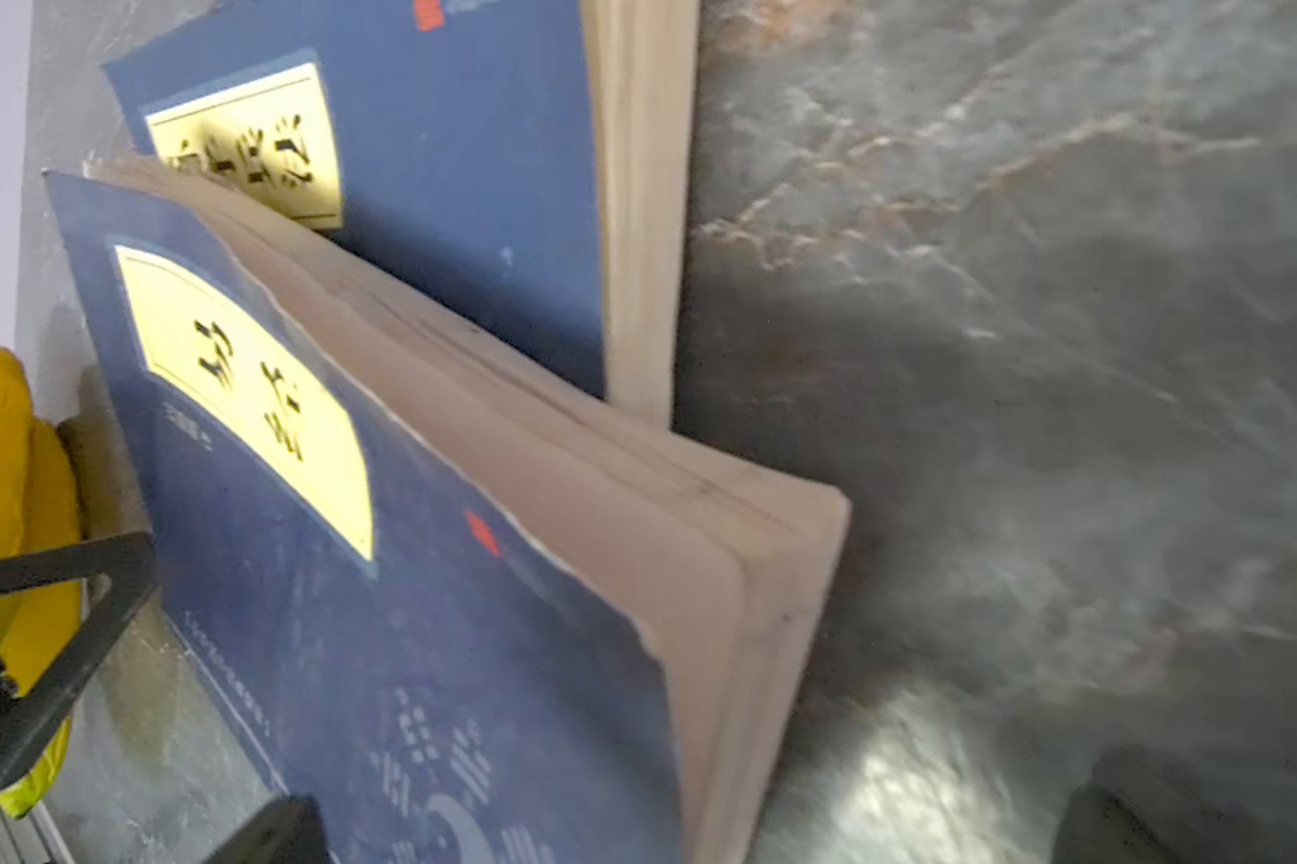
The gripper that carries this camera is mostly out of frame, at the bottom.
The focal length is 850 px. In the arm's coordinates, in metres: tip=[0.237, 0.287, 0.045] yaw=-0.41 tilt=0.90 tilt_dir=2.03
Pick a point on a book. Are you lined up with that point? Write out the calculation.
Book: at (495, 598)
Spot straight below the gripper: (844, 755)
Offset right in the image ≈ -0.039 m
Offset up in the image ≈ 0.019 m
Image right, in the arm's axes = (cos(yaw), sin(yaw)) = (cos(-0.41), sin(-0.41)) = (0.917, -0.399)
Image up, in the arm's axes = (-sin(yaw), cos(yaw)) = (0.399, 0.917)
Move = offset right × image right + offset up × image up = -0.039 × (0.917, -0.399) + 0.019 × (0.399, 0.917) = (-0.028, 0.033) m
New position = tip + move = (0.237, 0.287) + (-0.028, 0.033) = (0.209, 0.320) m
Length of the move = √((-0.028)² + 0.033²) = 0.043 m
Lined up (within 0.02 m)? 0.043 ≥ 0.02, so no
